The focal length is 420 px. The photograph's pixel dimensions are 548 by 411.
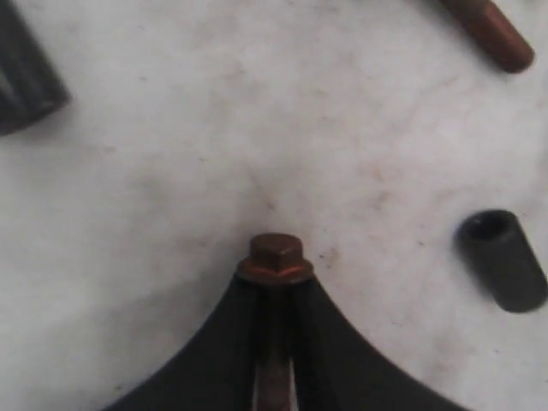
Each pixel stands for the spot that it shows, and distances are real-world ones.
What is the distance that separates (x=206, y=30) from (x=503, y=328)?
0.144m

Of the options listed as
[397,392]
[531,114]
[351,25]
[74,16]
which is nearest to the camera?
[397,392]

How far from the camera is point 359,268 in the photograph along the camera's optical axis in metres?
0.130

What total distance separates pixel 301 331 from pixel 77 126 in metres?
0.069

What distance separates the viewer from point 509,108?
0.136 meters

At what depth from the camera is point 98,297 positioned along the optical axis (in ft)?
0.348

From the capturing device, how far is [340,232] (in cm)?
12.5

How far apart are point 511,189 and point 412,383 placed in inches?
3.95

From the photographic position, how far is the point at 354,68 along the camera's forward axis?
11.7 cm

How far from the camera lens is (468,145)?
134 millimetres

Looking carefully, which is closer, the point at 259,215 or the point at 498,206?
the point at 259,215

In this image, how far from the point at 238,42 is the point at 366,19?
37 mm

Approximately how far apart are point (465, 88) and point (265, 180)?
0.227ft

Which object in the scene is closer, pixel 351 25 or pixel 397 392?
pixel 397 392

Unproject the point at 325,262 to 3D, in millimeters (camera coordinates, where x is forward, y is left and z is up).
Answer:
(125, -15, -23)

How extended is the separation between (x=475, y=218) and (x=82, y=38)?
0.400 ft

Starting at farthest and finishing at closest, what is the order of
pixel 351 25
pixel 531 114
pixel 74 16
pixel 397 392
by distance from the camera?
1. pixel 531 114
2. pixel 351 25
3. pixel 74 16
4. pixel 397 392

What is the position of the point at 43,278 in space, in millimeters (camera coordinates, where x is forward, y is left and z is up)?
(101, 56, -22)

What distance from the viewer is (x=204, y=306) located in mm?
116

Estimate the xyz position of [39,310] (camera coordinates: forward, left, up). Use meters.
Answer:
(0.102, 0.057, -0.030)

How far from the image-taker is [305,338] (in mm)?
85

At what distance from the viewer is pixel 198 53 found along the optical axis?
4.07 inches

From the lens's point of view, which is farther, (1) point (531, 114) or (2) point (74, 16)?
(1) point (531, 114)
